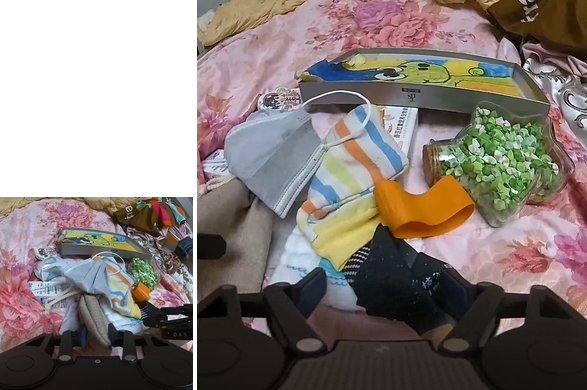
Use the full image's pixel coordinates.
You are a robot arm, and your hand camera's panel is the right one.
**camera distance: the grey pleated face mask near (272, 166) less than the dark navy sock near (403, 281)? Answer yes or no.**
no

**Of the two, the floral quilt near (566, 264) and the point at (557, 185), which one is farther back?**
the point at (557, 185)

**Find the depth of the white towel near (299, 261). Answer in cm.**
~18.8 centimeters

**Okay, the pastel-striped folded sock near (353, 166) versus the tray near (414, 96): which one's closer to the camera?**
the pastel-striped folded sock

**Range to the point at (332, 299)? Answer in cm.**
~16.4 centimeters

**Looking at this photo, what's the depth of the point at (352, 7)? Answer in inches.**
~21.0 inches

